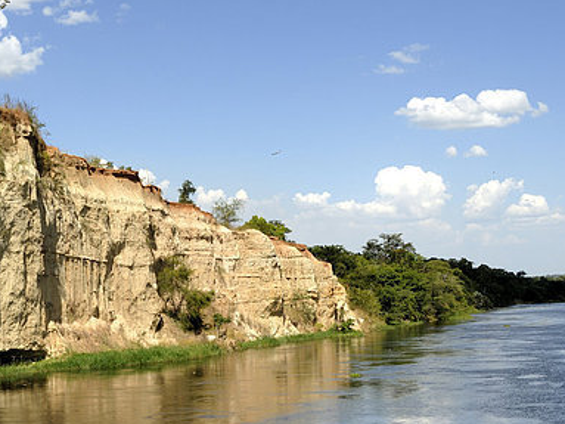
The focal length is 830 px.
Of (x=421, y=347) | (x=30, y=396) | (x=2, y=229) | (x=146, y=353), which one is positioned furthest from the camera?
(x=421, y=347)

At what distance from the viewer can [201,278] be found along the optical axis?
2053 inches

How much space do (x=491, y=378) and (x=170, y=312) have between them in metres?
22.7

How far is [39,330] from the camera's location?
33857 mm

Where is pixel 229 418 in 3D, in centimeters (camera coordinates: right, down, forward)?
(-128, 497, 1997)

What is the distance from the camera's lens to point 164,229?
48941mm

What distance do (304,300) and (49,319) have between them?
104 ft

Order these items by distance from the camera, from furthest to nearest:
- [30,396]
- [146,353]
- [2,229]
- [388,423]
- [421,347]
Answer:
[421,347]
[146,353]
[2,229]
[30,396]
[388,423]

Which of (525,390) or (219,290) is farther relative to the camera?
(219,290)

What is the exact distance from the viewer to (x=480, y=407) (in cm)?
2206

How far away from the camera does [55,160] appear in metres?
39.8

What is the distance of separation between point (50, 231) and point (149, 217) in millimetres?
11198

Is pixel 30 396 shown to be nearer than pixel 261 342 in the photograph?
Yes

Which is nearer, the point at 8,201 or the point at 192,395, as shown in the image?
the point at 192,395

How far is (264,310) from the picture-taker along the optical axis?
194ft

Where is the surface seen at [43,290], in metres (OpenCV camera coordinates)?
(-10.27, 3.37, 35.12)

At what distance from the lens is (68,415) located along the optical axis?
1986cm

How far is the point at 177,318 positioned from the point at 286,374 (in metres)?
16.8

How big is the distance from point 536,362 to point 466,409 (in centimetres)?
1503

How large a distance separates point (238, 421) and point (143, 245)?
85.5 ft

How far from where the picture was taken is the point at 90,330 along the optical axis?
38174mm

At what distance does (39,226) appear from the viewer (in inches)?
1349

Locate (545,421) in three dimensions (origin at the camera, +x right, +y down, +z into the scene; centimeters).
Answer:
(603, 483, 1965)
